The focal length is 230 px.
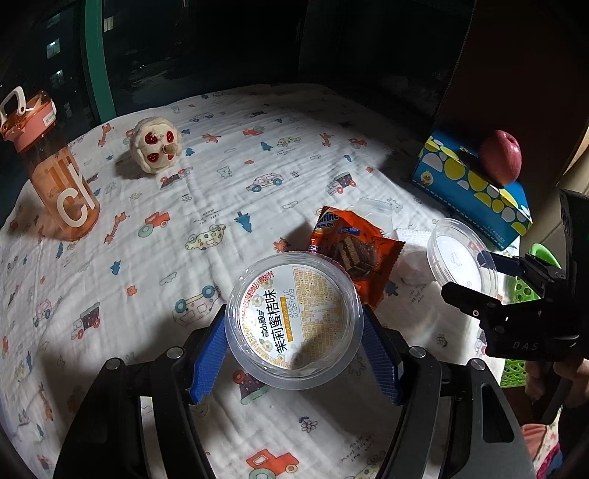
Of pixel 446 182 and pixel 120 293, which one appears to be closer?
pixel 120 293

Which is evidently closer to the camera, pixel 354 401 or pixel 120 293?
pixel 354 401

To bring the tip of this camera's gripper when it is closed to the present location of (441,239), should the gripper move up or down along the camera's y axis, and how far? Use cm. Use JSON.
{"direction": "up", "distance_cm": 4.5}

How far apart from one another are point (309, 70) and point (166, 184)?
62.8cm

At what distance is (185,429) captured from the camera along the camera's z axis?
0.135 ft

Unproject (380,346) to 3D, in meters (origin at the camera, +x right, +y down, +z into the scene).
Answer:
(0.036, 0.040, 0.085)

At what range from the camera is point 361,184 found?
12.39 inches

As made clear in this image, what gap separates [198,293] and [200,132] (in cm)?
32.8

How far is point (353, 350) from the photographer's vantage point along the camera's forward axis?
0.339 feet

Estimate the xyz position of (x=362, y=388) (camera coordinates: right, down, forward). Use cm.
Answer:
(5.9, 11.9, 16.4)

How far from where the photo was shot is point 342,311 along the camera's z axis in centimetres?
11.4

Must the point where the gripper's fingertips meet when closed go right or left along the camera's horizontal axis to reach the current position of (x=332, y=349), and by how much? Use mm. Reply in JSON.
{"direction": "right", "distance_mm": 20}

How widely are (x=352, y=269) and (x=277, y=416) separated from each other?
14.1 centimetres

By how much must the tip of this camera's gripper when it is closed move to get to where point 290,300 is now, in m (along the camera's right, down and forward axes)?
(-0.002, -0.009, -0.014)

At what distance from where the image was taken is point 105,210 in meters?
0.24

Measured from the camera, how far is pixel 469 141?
12.59 inches

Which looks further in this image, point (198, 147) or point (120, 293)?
point (198, 147)

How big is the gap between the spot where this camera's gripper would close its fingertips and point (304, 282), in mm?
23

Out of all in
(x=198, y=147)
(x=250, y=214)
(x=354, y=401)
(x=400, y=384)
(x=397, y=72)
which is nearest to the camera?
(x=400, y=384)

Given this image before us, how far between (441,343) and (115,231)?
40.9 cm

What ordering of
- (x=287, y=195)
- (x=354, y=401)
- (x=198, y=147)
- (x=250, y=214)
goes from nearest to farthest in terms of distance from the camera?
1. (x=354, y=401)
2. (x=250, y=214)
3. (x=287, y=195)
4. (x=198, y=147)

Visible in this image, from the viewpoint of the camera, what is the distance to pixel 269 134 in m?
0.38

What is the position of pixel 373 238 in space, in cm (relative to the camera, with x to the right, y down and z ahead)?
(7.0, -1.0, 19.2)

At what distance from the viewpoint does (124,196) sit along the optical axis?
261 millimetres

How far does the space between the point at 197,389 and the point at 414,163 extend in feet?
1.56

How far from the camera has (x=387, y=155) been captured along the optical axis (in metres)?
0.38

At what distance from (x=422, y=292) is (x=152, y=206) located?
13.81 inches
